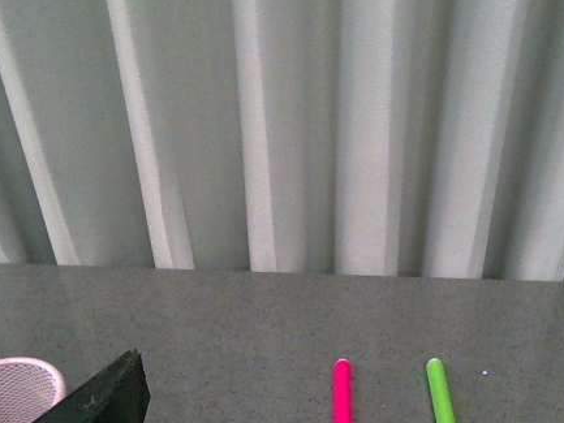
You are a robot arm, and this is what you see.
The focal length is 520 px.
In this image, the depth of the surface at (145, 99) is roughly 56 centimetres.
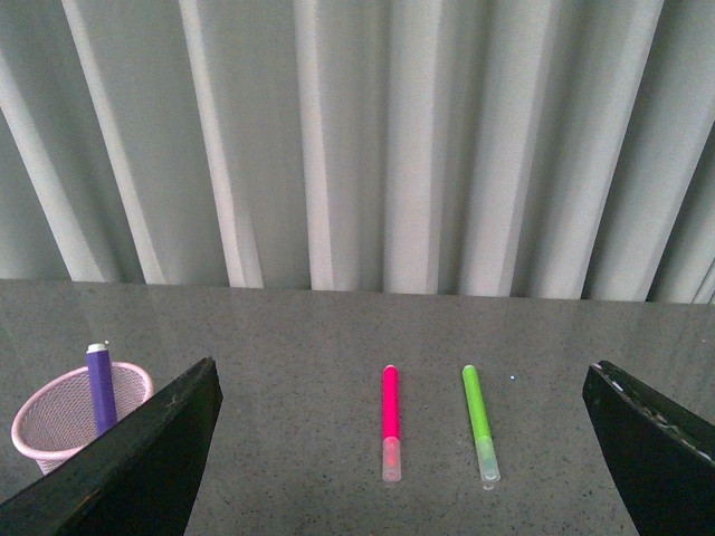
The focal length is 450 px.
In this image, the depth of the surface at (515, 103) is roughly 51 centimetres.
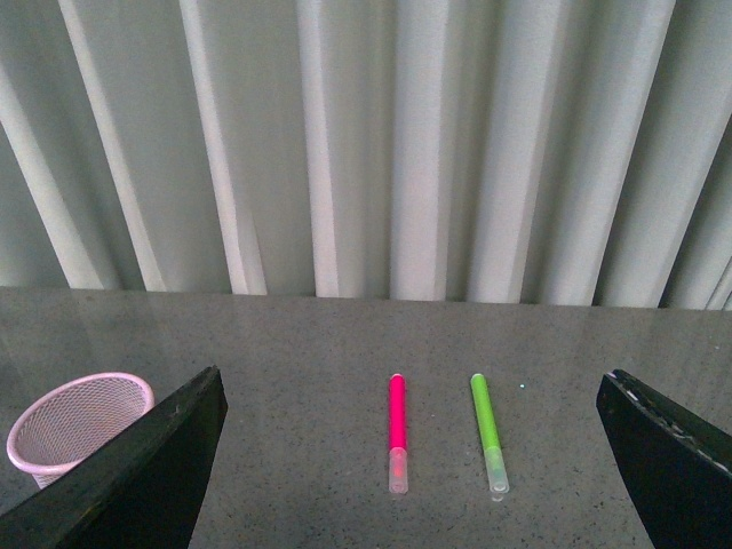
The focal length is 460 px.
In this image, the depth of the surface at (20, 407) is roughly 48 centimetres.
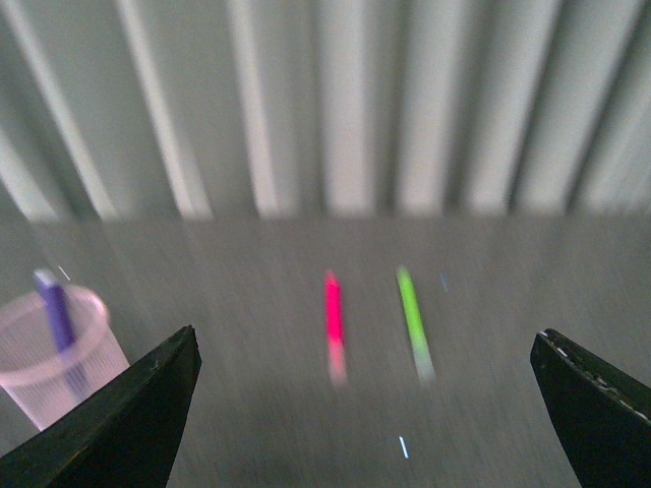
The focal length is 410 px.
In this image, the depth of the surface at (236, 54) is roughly 50 centimetres.
